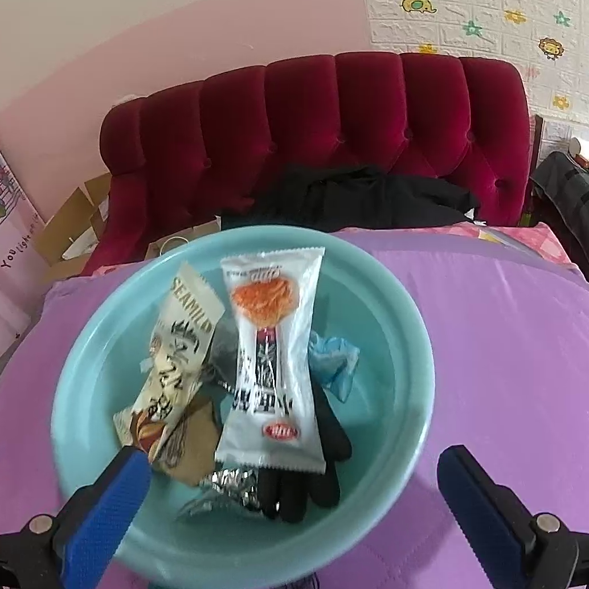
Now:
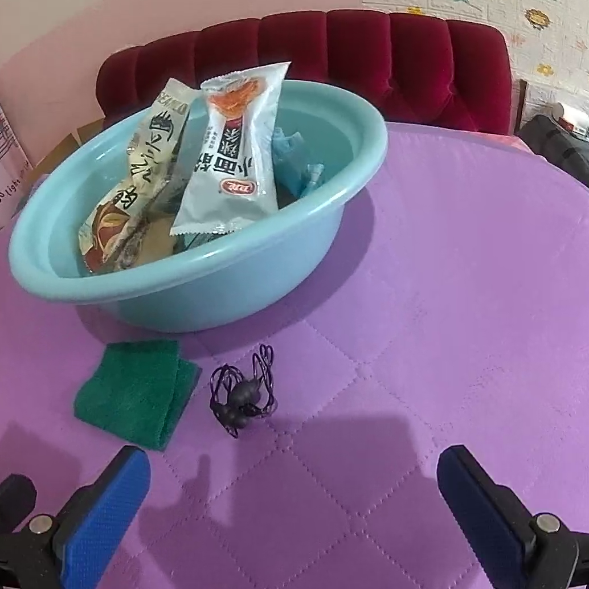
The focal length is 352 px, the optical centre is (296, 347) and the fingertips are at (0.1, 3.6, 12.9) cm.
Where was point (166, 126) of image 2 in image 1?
[190, 338]
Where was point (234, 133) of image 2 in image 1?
[269, 351]
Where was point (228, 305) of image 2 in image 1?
[280, 539]
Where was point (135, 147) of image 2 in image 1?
[158, 348]
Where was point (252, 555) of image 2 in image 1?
out of view
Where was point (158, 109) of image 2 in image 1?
[177, 313]
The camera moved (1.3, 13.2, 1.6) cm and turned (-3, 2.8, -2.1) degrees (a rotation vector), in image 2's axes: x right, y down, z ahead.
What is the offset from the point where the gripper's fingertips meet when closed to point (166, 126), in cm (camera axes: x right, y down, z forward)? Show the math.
In image 1: (190, 338)
Lens distortion: too large to triangulate
Depth by eye ≈ 19.5 cm
Right of the camera ≈ -8.9 cm
Down from the camera ≈ -15.1 cm
Offset = (right, down, depth) - fingertips = (-8.9, -15.1, 19.5) - (0.1, 3.6, 12.9) = (-9.0, -18.7, 6.6) cm
Is that point where the fingertips would close? no
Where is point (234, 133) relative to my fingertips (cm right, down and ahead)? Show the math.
In image 1: (269, 351)
Lens distortion: too large to triangulate
Depth by eye ≈ 20.0 cm
Right of the camera ≈ -4.1 cm
Down from the camera ≈ -14.2 cm
Offset = (right, down, depth) - fingertips = (-4.1, -14.2, 20.0) - (0.1, 3.6, 12.9) = (-4.2, -17.8, 7.1) cm
Is that point where the fingertips would close? no
